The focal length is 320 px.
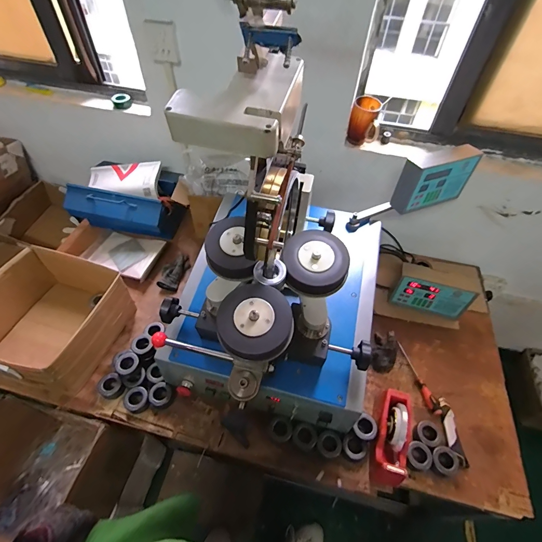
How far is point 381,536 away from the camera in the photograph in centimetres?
115.6

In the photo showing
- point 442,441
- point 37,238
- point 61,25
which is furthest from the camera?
point 37,238

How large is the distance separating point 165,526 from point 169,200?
2.941 ft

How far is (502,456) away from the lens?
0.80 meters

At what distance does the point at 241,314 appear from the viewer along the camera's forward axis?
1.825 feet

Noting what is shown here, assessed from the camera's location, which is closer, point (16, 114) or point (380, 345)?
point (380, 345)

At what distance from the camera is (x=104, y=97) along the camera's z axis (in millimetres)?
1137

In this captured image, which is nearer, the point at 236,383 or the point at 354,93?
the point at 236,383

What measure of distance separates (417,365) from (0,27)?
1.86 m

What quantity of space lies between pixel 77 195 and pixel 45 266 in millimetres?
278

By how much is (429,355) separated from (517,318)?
2.333 feet

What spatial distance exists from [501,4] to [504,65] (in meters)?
0.14

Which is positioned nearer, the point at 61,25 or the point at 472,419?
the point at 472,419

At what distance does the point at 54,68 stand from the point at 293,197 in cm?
107.0

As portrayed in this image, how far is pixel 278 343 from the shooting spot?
0.54m

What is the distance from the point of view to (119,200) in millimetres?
1074

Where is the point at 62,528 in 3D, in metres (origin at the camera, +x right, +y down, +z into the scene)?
(-0.354, 0.436, 0.539)

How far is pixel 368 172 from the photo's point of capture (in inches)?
37.97

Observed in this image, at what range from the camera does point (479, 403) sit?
0.87m

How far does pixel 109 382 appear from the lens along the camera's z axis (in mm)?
855

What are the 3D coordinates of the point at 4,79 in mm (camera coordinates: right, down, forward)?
(-989, -711, 1184)

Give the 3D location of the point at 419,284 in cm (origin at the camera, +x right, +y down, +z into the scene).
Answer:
(45.3, 4.0, 97.4)

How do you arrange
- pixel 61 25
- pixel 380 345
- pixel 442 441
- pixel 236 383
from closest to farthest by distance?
pixel 236 383 → pixel 442 441 → pixel 380 345 → pixel 61 25
